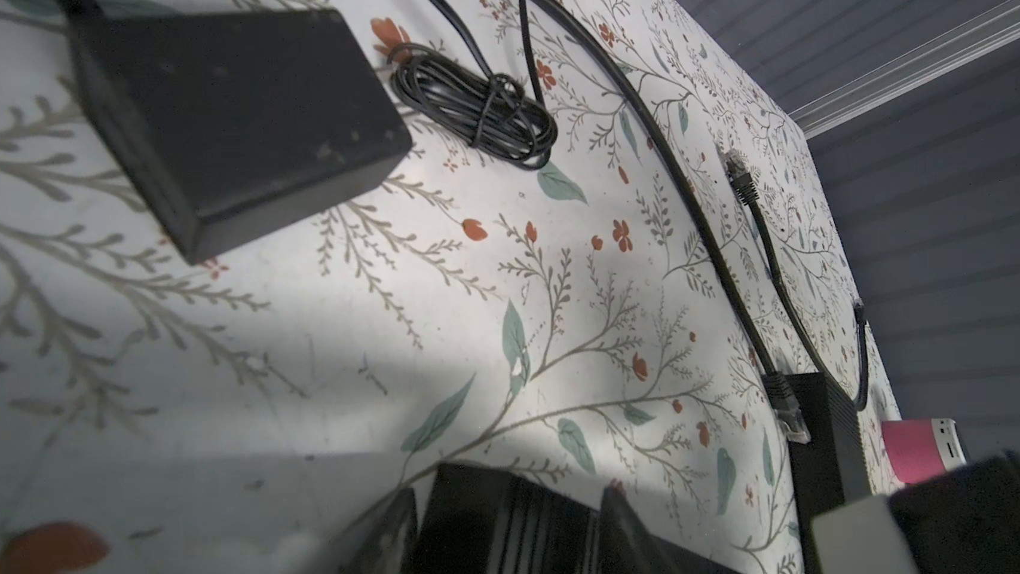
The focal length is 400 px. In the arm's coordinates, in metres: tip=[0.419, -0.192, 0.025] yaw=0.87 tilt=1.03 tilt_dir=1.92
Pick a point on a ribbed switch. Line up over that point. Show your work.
Ribbed switch: pixel (506, 549)
Going straight down, the gripper lands at: (504, 515)
Gap right in the picture ≈ -0.005 m
Gap up in the picture ≈ -0.005 m
Picture right, in the arm's axes = (cos(yaw), sin(yaw)) = (cos(0.87), sin(0.87)) = (0.645, 0.764)
Picture up, in the arm's axes = (-sin(yaw), cos(yaw)) = (-0.764, 0.645)
Move = gap right × picture right + gap up × picture up = -0.005 × (0.645, 0.764) + (-0.005) × (-0.764, 0.645) = (0.001, -0.007) m
Target = tip + move = (0.419, -0.192) + (0.001, -0.007) = (0.420, -0.199) m
Distance to move = √(0.001² + (-0.007)²) = 0.007 m
Lined up to begin with (within 0.02 m)? 0.007 < 0.02, so yes
